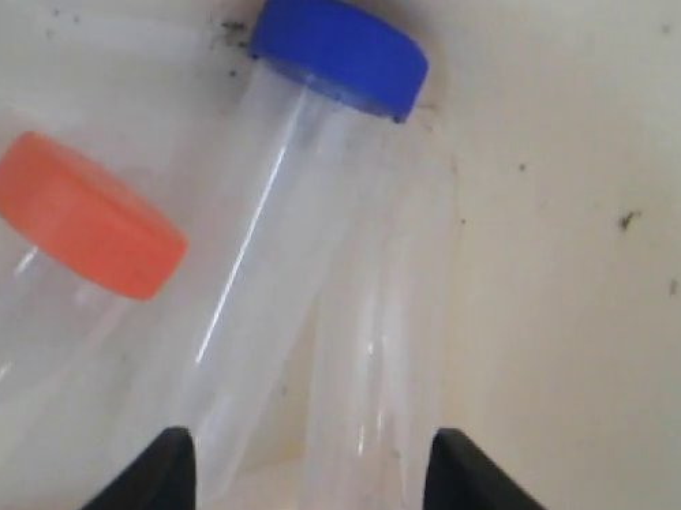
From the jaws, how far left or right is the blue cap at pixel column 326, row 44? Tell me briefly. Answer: Probably 2 millimeters right.
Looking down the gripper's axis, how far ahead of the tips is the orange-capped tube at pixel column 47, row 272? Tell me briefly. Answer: Approx. 29 millimeters.
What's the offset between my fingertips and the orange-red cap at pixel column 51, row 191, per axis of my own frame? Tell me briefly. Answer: It's 42 millimeters left, 50 millimeters up and 6 millimeters forward.
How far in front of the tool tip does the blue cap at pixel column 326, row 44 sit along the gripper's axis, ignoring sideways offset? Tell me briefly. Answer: The blue cap at pixel column 326, row 44: 28 millimeters.
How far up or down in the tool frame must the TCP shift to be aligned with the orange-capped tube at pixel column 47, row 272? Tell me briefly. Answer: Move 29 millimeters up.
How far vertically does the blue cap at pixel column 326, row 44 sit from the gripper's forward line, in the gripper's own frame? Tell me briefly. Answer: Estimate: 72 millimeters up.
